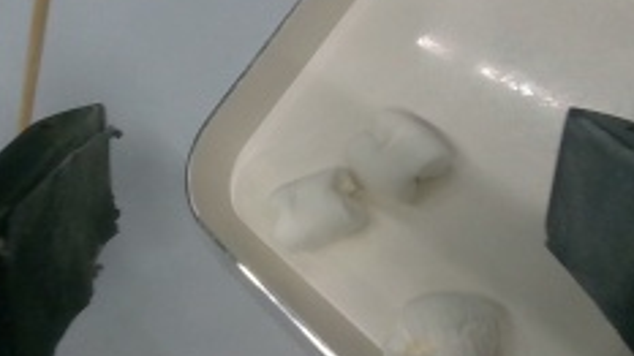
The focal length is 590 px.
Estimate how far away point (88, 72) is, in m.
0.30
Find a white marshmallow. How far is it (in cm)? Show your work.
Position in the image: (442, 343)
Opposite edges: (385, 349), (496, 349)
Apparent span = 496 - 385 = 111 px
Actual span ~ 2.9 cm
Distance = focal length * actual span / apparent span = 590 * 2.9 / 111 = 15.4 cm
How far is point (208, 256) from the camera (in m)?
0.22
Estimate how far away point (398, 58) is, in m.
0.21
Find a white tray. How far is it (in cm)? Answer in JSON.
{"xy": [499, 9], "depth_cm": 19.8}
